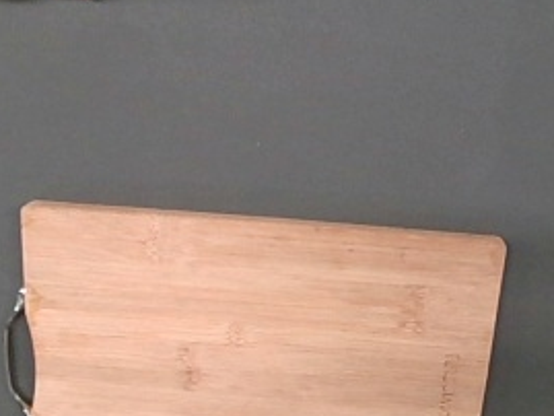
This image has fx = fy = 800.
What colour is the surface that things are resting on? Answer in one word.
Grey

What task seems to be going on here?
No task is clearly under way, as the board is just lying there.

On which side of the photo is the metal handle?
The left side

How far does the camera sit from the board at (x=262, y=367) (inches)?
I'd estimate 22.3 inches.

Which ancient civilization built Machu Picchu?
The Inca

